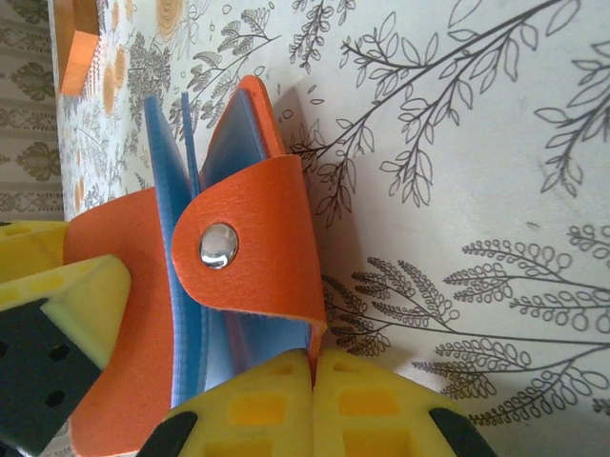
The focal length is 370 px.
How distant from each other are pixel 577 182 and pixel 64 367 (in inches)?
5.93

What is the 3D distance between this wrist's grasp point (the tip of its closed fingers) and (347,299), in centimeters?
2.0

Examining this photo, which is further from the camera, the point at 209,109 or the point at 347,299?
the point at 209,109

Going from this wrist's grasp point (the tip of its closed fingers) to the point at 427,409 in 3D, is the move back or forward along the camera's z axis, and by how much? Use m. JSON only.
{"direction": "back", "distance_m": 0.030}

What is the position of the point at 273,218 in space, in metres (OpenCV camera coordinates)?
(-0.007, -0.002, 0.080)

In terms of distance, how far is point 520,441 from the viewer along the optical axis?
0.067 metres

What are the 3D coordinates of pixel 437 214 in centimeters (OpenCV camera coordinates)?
(2.7, -0.3, 7.7)

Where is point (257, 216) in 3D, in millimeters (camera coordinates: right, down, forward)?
(-11, -2, 80)

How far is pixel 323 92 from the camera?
0.102 metres

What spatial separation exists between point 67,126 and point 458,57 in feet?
1.836

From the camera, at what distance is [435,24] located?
0.075 m

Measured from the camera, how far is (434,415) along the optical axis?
0.061 m

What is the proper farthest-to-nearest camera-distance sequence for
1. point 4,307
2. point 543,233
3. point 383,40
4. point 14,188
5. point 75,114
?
point 14,188 → point 75,114 → point 4,307 → point 383,40 → point 543,233

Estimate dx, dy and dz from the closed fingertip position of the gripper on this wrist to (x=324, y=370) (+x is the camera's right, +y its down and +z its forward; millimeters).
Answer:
(2, -5, -15)

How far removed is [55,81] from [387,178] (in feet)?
2.199

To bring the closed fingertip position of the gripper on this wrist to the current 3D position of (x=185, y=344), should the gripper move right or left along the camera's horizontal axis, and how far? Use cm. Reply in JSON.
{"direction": "left", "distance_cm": 3.2}

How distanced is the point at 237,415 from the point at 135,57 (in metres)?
0.244

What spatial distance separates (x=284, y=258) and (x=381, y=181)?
30 millimetres

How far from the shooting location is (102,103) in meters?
0.321

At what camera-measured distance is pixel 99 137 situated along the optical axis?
0.335 meters

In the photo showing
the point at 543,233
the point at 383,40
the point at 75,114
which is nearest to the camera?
the point at 543,233

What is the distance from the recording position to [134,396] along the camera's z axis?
0.134 meters

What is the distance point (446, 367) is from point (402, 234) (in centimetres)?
3.0

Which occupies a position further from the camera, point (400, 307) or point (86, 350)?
point (86, 350)

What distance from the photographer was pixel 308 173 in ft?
0.359

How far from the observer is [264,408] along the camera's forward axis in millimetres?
71
